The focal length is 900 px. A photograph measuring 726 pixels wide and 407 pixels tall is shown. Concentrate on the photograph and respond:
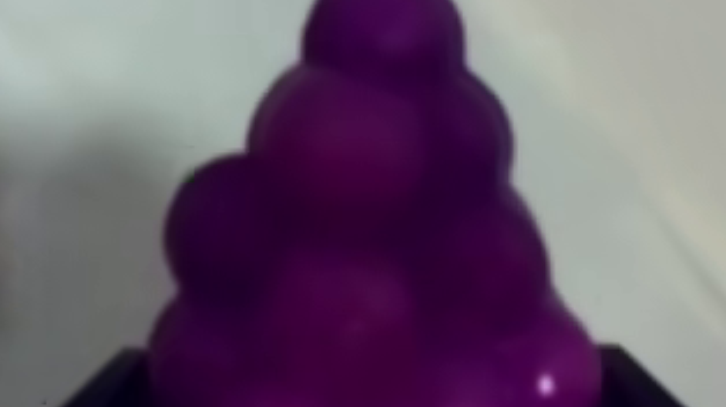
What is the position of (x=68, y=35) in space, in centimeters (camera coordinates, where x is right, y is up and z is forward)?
(-14.4, 8.1, 41.8)

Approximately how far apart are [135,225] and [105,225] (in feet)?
0.047

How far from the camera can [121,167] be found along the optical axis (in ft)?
1.342

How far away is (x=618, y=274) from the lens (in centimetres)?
50.4

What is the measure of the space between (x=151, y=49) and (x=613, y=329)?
0.293 metres

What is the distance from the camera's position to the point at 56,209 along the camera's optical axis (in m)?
0.393

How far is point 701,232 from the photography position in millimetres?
525

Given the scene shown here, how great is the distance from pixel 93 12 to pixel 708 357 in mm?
401

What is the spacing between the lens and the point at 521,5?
0.511m

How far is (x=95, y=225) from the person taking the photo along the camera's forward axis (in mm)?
399

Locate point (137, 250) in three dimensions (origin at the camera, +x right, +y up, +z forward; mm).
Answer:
(-104, -22, 405)

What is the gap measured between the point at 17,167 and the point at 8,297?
5.9 cm

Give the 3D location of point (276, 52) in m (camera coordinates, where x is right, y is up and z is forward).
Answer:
(-0.044, 0.077, 0.453)

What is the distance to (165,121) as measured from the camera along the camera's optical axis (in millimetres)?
423

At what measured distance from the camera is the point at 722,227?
52.6 centimetres

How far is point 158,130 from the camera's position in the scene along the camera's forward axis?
1.382 feet

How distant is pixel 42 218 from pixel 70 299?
0.039 metres
